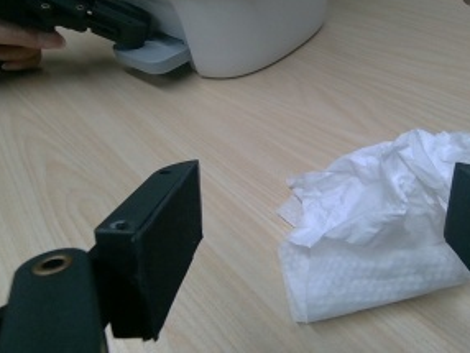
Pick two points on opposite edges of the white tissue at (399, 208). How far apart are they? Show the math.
Actual size ≈ 7.0 cm
Endpoints: (383, 143), (420, 293)
Apparent size = √((420 − 383)² + (293 − 143)²) = 154 px
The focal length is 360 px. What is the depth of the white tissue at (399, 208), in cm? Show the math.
Depth = focal length × actual size ÷ apparent size = 360 × 7.0 ÷ 154 = 16.4 cm
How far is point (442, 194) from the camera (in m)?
0.153
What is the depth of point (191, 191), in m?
0.090
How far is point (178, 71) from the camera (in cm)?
32.4
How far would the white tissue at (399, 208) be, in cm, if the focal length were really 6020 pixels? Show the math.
Depth = focal length × actual size ÷ apparent size = 6020 × 7.0 ÷ 154 = 273.6 cm
